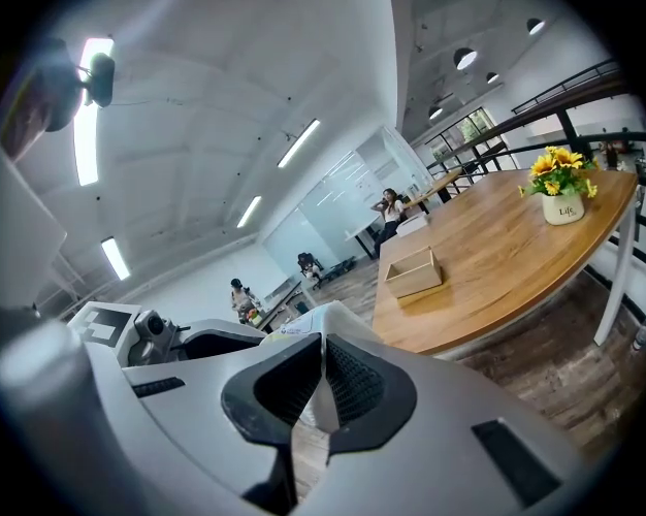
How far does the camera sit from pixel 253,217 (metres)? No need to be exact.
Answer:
5.01 metres
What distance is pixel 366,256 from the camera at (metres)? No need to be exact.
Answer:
4.05 metres
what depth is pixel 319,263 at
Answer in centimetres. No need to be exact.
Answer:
474 centimetres
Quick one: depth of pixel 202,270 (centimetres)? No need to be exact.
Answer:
385 centimetres
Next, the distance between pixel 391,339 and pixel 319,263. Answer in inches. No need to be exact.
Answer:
173 inches
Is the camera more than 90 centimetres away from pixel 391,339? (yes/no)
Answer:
No
